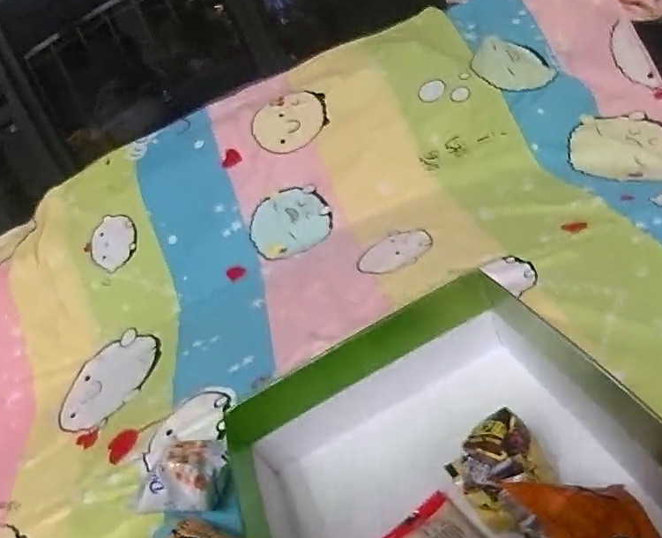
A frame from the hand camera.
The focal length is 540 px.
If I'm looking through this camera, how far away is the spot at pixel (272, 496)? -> 33.9 cm
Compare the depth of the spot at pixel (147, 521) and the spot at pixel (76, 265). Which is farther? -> the spot at pixel (76, 265)
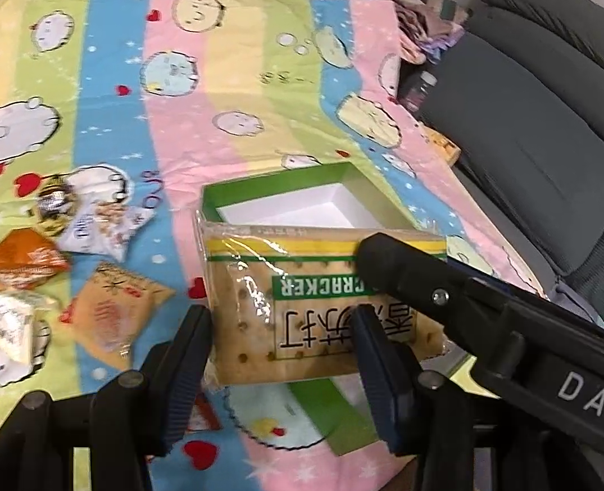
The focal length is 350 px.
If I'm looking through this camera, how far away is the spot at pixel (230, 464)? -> 22.3 cm
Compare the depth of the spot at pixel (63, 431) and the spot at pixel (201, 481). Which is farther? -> the spot at pixel (201, 481)
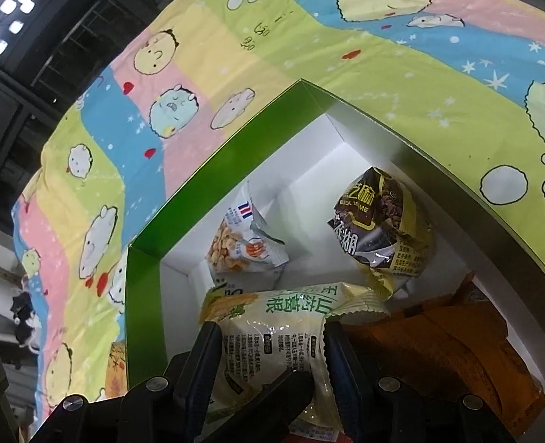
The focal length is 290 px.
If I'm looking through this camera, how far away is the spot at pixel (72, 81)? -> 94.9 cm
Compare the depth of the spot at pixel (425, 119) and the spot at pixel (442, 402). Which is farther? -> the spot at pixel (425, 119)
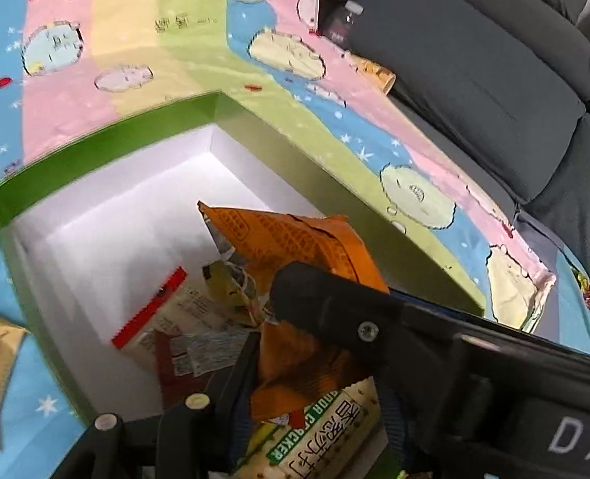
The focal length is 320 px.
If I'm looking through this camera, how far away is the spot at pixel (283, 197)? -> 25.9 cm
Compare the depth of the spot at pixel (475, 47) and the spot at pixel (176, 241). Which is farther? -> the spot at pixel (475, 47)
